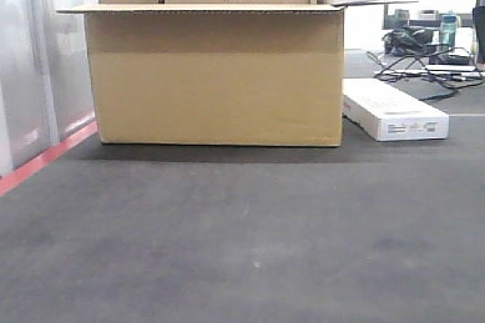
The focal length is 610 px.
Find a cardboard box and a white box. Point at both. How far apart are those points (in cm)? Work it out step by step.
Cardboard box: at (195, 74), depth ≈ 108.8 cm
White box: at (388, 112), depth ≈ 120.7 cm
Gap across the image ≈ 36.6 cm
Depth gap = 120.7 - 108.8 = 11.9 cm
Distance = sqrt(gap across the image^2 + depth gap^2) = sqrt(36.6^2 + 11.9^2) = 38.5 cm
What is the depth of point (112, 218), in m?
0.77
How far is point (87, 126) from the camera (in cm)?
139.8
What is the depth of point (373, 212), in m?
0.79
